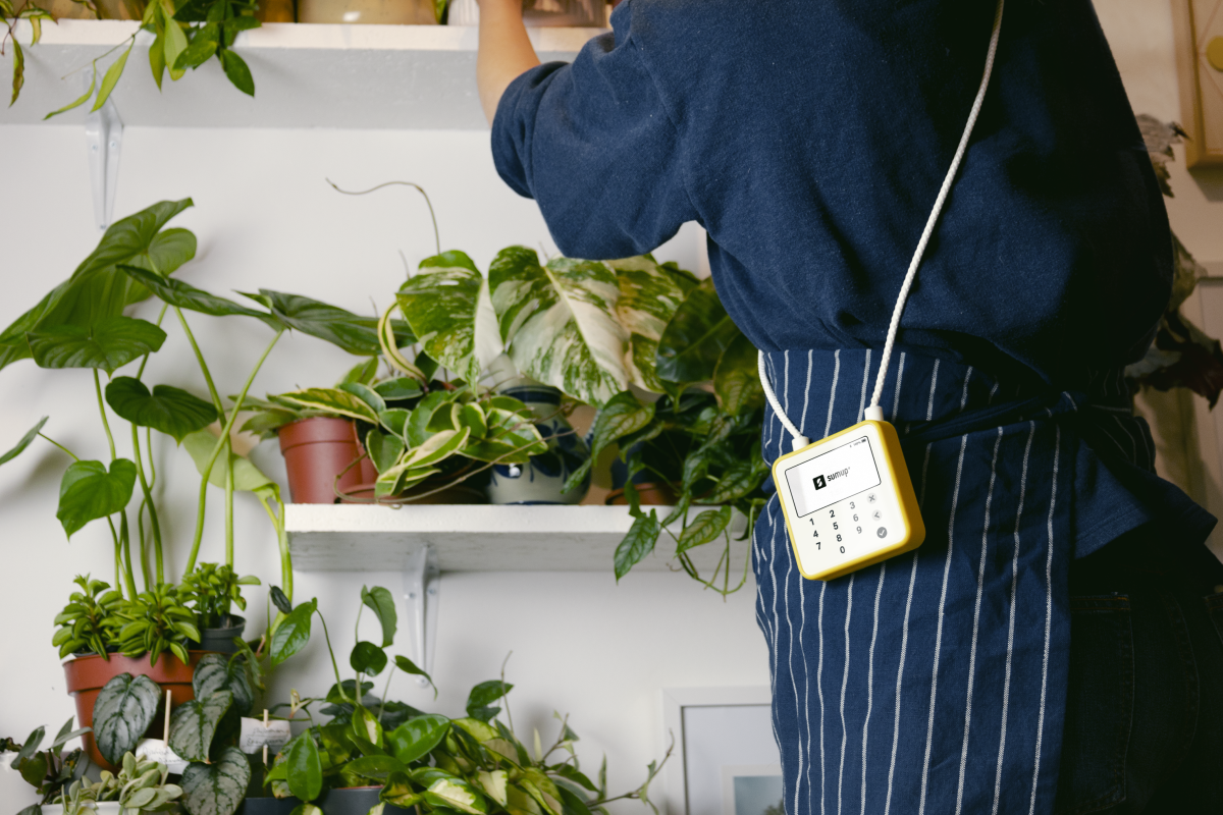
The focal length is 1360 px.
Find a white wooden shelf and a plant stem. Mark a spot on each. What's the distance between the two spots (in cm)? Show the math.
White wooden shelf: at (479, 537), depth ≈ 115.6 cm
Plant stem: at (221, 446), depth ≈ 121.9 cm
Offset across the image ≈ 25.0 cm
Depth offset = 121.9 - 115.6 = 6.3 cm
Total distance = sqrt(offset across the image^2 + depth offset^2) = sqrt(25.0^2 + 6.3^2) = 25.8 cm
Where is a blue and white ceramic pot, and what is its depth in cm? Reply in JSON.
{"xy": [546, 464], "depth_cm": 115.9}
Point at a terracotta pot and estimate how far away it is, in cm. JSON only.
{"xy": [117, 663], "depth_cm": 111.8}
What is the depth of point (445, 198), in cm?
139.6
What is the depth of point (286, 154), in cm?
139.2
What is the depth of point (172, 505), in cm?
127.5
